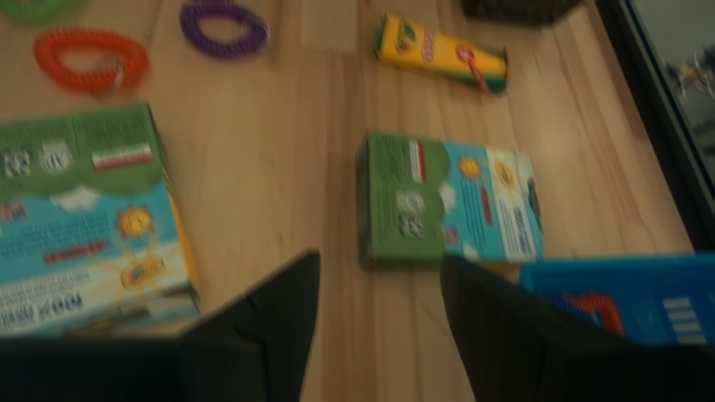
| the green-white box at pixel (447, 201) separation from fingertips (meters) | 0.101 |
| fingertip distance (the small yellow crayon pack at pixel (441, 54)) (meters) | 0.205 |
